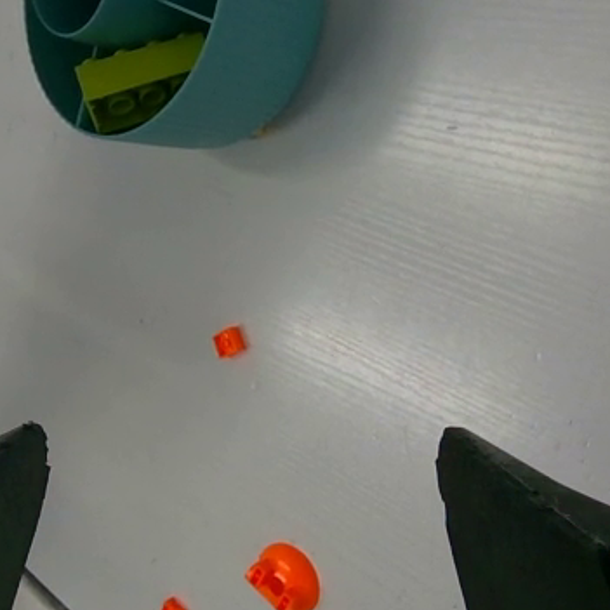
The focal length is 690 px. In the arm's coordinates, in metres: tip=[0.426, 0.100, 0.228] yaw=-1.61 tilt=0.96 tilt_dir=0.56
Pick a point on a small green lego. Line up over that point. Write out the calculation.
Small green lego: at (129, 87)
Going straight down, the gripper lands at: (547, 346)
Gap right in the picture ≈ -0.169 m
Gap up in the picture ≈ 0.121 m
Picture right, in the arm's axes = (cos(yaw), sin(yaw)) = (cos(-1.61), sin(-1.61)) = (-0.039, -0.999)
Picture up, in the arm's axes = (-sin(yaw), cos(yaw)) = (0.999, -0.039)
Move = gap right × picture right + gap up × picture up = -0.169 × (-0.039, -0.999) + 0.121 × (0.999, -0.039) = (0.127, 0.164) m
Target = tip + move = (0.426, 0.100) + (0.127, 0.164) = (0.553, 0.264) m
Length of the move = √(0.127² + 0.164²) = 0.207 m
Lined up to begin with (within 0.02 m)? 0.207 ≥ 0.02, so no
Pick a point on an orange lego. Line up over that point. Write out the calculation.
Orange lego: at (287, 579)
Going straight down, the gripper lands at: (547, 346)
Gap right in the picture ≈ -0.144 m
Gap up in the picture ≈ -0.155 m
Picture right, in the arm's axes = (cos(yaw), sin(yaw)) = (cos(-1.61), sin(-1.61)) = (-0.039, -0.999)
Picture up, in the arm's axes = (-sin(yaw), cos(yaw)) = (0.999, -0.039)
Move = gap right × picture right + gap up × picture up = -0.144 × (-0.039, -0.999) + (-0.155) × (0.999, -0.039) = (-0.149, 0.150) m
Target = tip + move = (0.426, 0.100) + (-0.149, 0.150) = (0.277, 0.250) m
Length of the move = √((-0.149)² + 0.150²) = 0.211 m
Lined up to begin with (within 0.02 m)? 0.211 ≥ 0.02, so no
